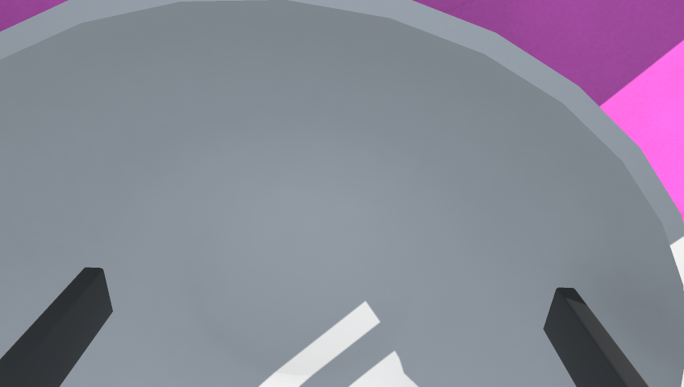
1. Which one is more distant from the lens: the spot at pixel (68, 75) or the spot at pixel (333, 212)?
spot at pixel (333, 212)
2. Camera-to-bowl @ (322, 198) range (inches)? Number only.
4.7
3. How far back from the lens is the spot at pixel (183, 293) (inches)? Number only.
5.2
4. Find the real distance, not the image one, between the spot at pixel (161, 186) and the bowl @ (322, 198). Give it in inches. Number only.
1.6
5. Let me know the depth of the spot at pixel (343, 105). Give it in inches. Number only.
3.8
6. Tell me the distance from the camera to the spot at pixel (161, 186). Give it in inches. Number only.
4.4
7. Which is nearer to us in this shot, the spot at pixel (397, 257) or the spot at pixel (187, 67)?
spot at pixel (187, 67)
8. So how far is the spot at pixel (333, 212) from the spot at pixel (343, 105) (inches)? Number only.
1.4
